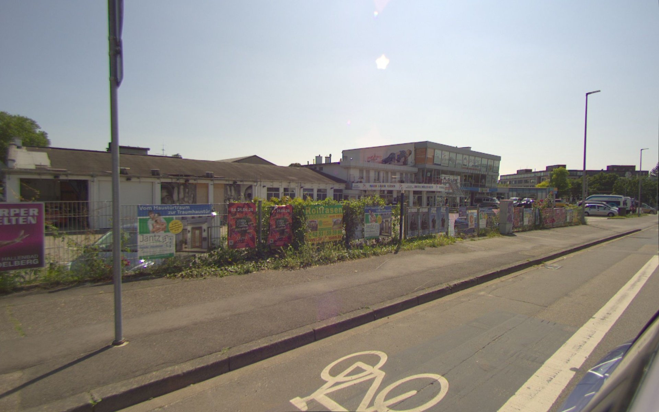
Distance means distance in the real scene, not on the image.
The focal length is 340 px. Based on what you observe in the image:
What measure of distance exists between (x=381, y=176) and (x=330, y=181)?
35.9ft

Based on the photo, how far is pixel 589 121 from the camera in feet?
79.4

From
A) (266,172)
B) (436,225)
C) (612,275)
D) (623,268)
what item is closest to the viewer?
(612,275)

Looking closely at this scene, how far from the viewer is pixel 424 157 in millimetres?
55909

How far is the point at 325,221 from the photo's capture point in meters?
7.94

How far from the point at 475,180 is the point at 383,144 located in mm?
25272

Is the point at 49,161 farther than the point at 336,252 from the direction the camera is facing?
Yes

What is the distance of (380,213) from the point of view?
926 centimetres

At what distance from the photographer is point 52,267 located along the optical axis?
4.71 meters

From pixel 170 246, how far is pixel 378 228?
5.36m

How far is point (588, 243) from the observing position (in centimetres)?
1246

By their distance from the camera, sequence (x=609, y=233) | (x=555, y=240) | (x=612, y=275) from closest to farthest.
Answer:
(x=612, y=275) < (x=555, y=240) < (x=609, y=233)

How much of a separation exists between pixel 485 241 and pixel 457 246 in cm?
212

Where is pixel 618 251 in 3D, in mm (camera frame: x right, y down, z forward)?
(9773, 1583, 11350)

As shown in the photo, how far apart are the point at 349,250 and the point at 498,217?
992 cm

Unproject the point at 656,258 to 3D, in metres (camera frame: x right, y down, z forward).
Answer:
(9.39, 1.54, 9.67)

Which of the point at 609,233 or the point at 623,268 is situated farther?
the point at 609,233

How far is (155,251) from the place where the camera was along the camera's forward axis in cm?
550

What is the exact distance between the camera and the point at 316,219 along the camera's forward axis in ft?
25.3

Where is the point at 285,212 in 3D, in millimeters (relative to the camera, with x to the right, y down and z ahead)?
(-843, 211, 7138)

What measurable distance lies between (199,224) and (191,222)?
6.5 inches

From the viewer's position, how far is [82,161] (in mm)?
29496
